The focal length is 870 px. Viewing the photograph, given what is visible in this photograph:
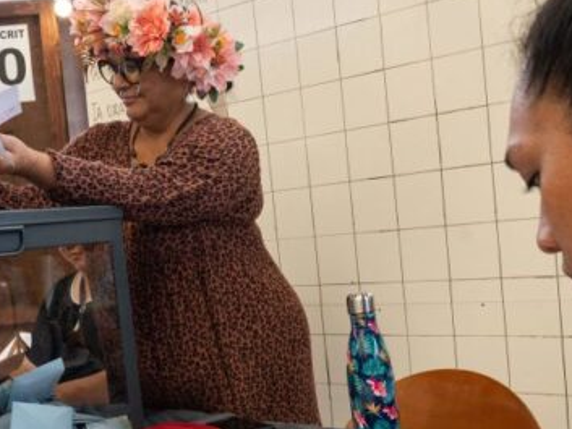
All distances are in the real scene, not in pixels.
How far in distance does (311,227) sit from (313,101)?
19.4 inches

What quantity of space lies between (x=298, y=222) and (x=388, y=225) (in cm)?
43

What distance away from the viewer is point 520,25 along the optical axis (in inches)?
31.3

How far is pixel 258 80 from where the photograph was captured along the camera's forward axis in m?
3.50

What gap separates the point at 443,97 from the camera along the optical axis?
2919 mm

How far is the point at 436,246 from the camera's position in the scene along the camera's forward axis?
9.86 feet

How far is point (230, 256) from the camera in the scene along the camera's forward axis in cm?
201

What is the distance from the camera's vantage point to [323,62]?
325 cm

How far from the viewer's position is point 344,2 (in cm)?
316

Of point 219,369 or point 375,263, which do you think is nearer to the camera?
point 219,369

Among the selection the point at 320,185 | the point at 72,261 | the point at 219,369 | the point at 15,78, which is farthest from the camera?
the point at 320,185

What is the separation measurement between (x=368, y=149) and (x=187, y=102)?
1080 mm

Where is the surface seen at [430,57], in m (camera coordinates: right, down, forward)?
(0.49, -0.53, 2.93)

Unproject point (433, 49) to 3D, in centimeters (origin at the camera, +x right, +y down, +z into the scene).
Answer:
(50, -56, 292)

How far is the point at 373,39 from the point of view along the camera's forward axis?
3.10 metres

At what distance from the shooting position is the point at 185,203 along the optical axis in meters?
1.81

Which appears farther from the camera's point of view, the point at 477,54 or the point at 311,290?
the point at 311,290

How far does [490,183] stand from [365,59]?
2.20ft

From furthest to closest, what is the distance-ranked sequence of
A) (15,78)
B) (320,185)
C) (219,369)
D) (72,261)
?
(320,185)
(15,78)
(219,369)
(72,261)

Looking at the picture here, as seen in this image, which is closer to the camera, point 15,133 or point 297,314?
point 297,314

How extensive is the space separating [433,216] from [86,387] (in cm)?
173

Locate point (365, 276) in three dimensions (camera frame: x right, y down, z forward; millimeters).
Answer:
(296, 229, 3247)

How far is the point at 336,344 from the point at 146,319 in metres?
1.57
